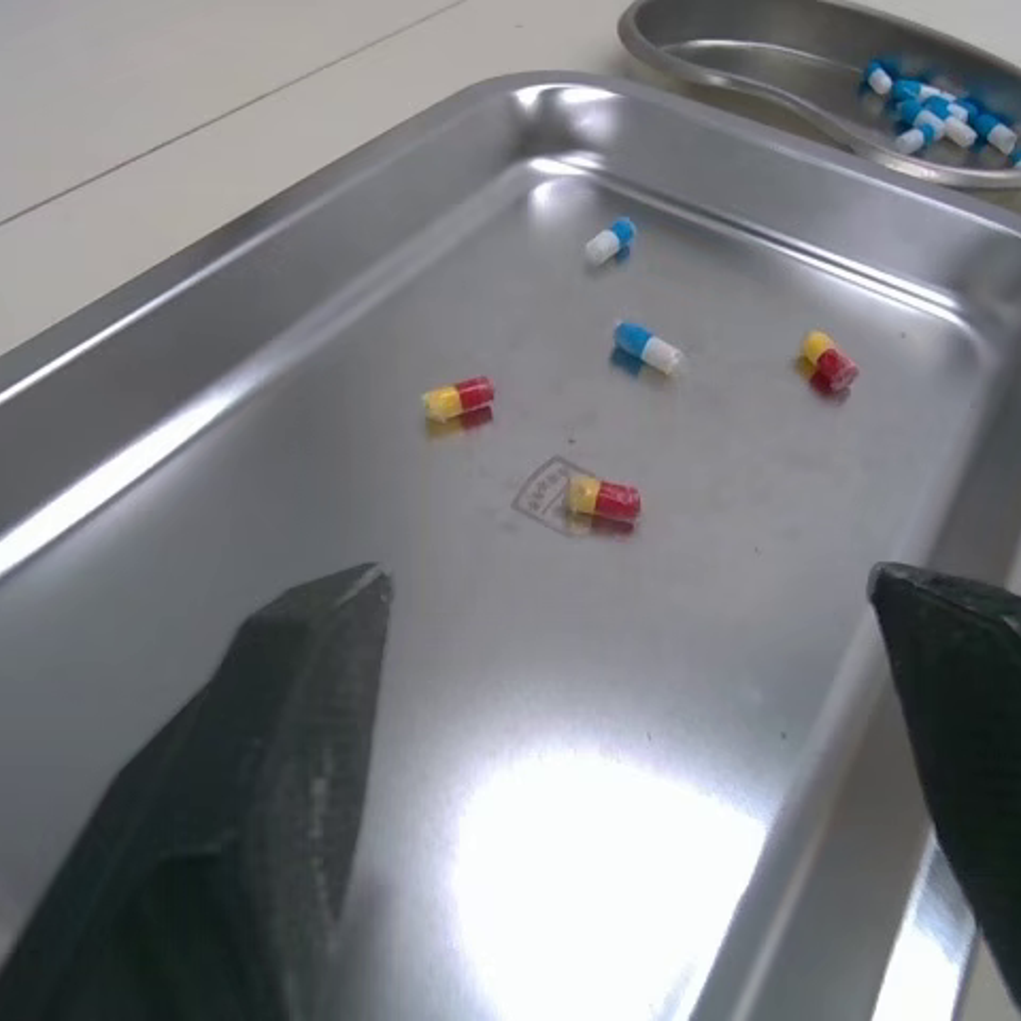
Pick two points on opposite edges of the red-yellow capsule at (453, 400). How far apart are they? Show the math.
True size ≈ 1.7 cm
Endpoints: (427, 409), (492, 389)
Apparent size = sqrt((492 - 427)^2 + (409 - 389)^2) = 68 px
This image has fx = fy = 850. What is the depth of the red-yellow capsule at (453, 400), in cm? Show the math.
Depth = focal length * true size / apparent size = 850 * 1.7 / 68 = 21.2 cm
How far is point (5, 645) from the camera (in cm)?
15.9
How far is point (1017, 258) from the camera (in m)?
0.23
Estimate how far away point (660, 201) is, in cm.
27.8
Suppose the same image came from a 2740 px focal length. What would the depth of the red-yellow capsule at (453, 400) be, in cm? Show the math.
Depth = focal length * true size / apparent size = 2740 * 1.7 / 68 = 68.5 cm
